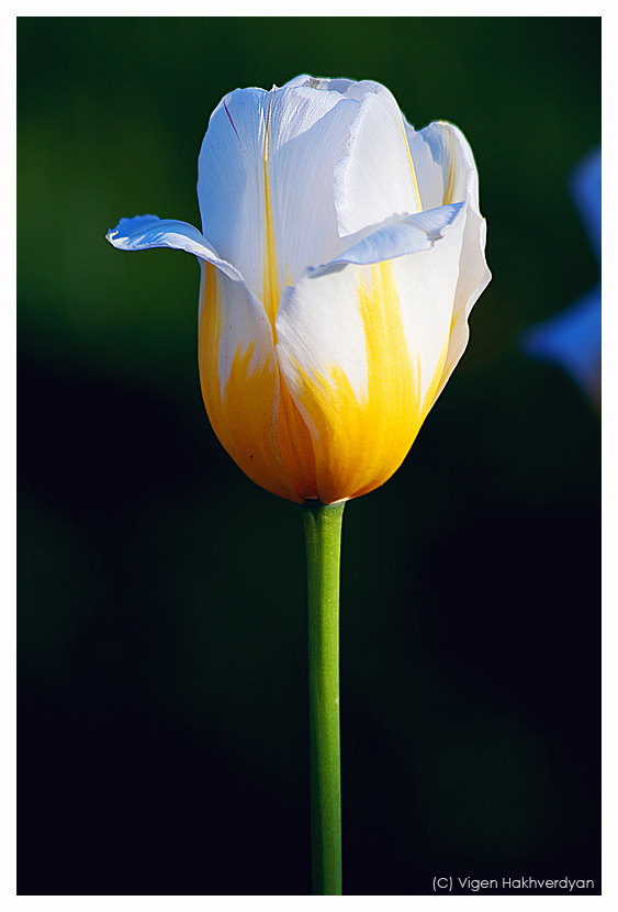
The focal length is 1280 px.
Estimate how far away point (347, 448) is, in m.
0.196
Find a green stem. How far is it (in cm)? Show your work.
Location: (323, 692)
Edge pixels: (323, 504), (326, 893)
Size in pixels = √((326 − 323)² + (893 − 504)²) = 389 px
Real size ≈ 6.1 cm
Depth = focal length × real size ÷ size in pixels = 1280 × 6.1 ÷ 389 = 20.1 cm
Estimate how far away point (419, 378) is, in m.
0.199
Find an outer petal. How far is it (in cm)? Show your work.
Location: (367, 359)
Edge pixels: (323, 500), (461, 210)
Size in pixels = √((461 − 323)² + (500 − 210)²) = 321 px
Real size ≈ 4.9 cm
Depth = focal length × real size ÷ size in pixels = 1280 × 4.9 ÷ 321 = 19.5 cm
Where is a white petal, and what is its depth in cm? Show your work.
Location: (446, 189)
Edge pixels: (439, 391), (441, 123)
Size in pixels = √((441 − 439)² + (391 − 123)²) = 268 px
Real size ≈ 4.3 cm
Depth = focal length × real size ÷ size in pixels = 1280 × 4.3 ÷ 268 = 20.5 cm
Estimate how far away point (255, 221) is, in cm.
19.5
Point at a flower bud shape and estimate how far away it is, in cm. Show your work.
Location: (325, 280)
Edge pixels: (322, 501), (332, 79)
Size in pixels = √((332 − 322)² + (501 − 79)²) = 422 px
Real size ≈ 6.4 cm
Depth = focal length × real size ÷ size in pixels = 1280 × 6.4 ÷ 422 = 19.4 cm
